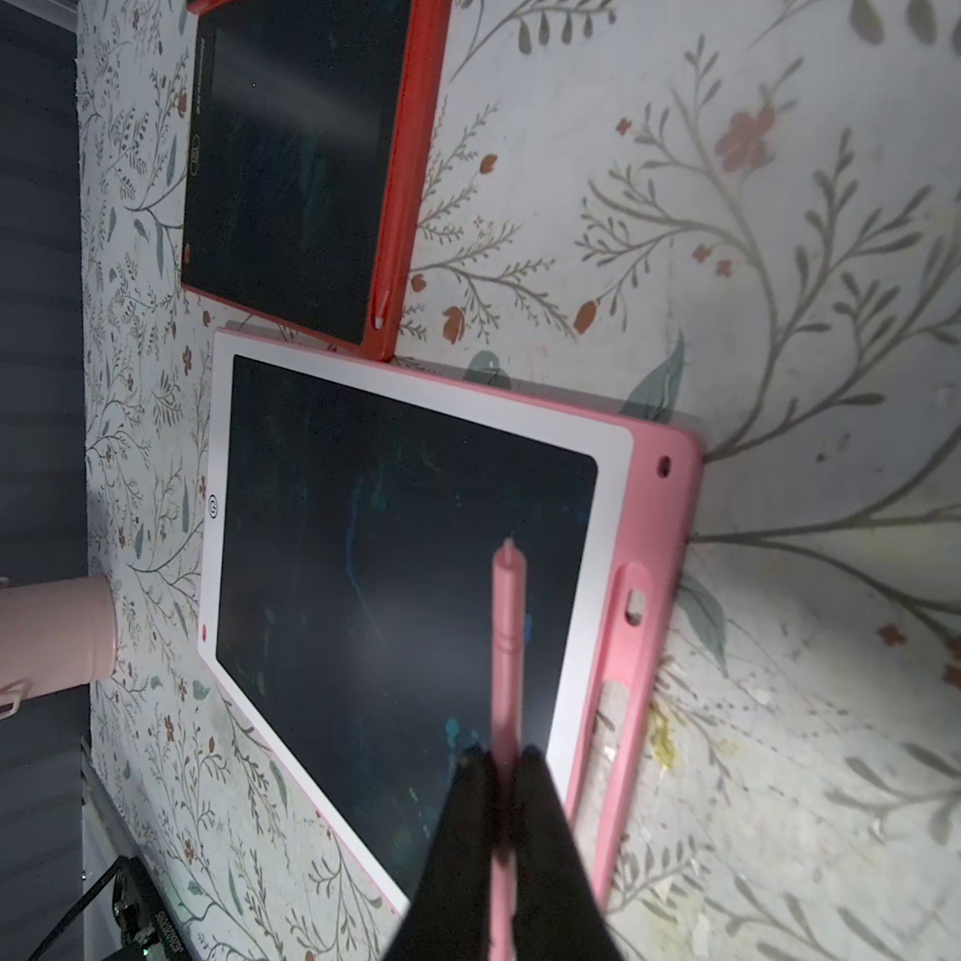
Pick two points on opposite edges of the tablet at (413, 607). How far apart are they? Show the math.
True span ≈ 18.7 cm
Opposite edges: (358, 861), (462, 383)
Apparent span = √((462 − 358)² + (861 − 383)²) = 489 px
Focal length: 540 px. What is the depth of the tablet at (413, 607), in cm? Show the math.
Depth = focal length × true span / apparent span = 540 × 18.7 / 489 = 20.7 cm
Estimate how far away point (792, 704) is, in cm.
11.4
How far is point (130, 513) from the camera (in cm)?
43.5
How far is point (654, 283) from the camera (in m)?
0.132
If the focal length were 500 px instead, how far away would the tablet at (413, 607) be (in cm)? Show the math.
Depth = focal length × true span / apparent span = 500 × 18.7 / 489 = 19.1 cm
